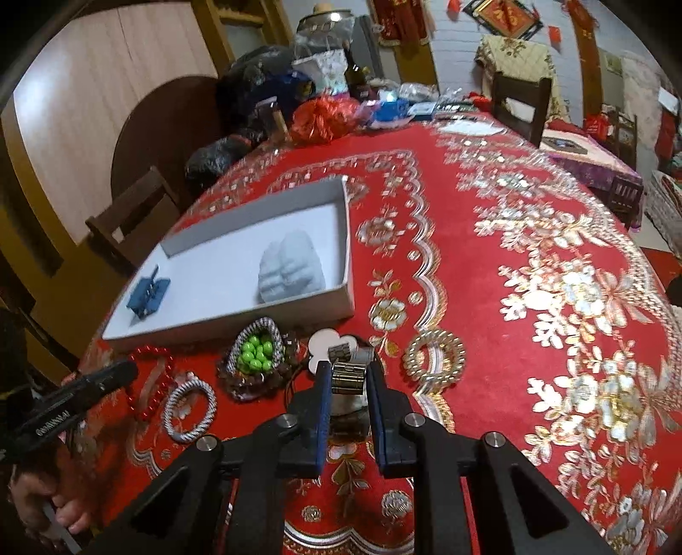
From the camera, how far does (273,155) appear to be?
68.0cm

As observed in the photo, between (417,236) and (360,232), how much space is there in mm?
63

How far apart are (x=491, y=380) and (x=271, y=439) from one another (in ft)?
0.450

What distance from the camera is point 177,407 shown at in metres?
0.187

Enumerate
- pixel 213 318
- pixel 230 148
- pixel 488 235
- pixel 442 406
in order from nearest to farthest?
1. pixel 442 406
2. pixel 213 318
3. pixel 488 235
4. pixel 230 148

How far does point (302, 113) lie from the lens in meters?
0.629

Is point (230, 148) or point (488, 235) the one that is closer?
point (488, 235)

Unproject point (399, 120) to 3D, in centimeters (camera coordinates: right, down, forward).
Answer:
(15.2, -49.6, 57.8)

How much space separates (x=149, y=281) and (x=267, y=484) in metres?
0.361

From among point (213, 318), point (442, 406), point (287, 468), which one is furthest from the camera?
point (213, 318)

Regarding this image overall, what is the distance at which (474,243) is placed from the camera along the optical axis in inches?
8.90

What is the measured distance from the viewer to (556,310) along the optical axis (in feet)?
0.511

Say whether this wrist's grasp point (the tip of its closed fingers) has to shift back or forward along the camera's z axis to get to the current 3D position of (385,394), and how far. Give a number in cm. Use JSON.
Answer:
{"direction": "back", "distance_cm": 3.6}

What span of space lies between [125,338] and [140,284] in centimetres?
11.5

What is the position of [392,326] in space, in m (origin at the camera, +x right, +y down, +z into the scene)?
(0.036, 0.017, 0.191)

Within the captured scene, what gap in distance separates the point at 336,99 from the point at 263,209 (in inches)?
22.11

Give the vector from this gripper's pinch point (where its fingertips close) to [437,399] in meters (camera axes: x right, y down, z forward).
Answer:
(0.057, 0.022, 0.017)

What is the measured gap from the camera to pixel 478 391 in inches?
5.56

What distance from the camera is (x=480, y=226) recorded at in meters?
0.240

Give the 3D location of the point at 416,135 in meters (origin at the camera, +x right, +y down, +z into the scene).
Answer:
(0.171, -0.389, 0.505)

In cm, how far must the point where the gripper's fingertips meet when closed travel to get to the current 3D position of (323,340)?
6.4

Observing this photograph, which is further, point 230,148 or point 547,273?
point 230,148

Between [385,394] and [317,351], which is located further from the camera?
[317,351]

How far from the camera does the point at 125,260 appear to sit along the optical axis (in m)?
0.654

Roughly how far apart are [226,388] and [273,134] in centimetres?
84.9

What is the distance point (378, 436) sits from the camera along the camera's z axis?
7.4cm

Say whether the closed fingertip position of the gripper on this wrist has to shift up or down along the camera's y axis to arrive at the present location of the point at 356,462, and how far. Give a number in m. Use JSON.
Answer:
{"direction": "down", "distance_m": 0.056}
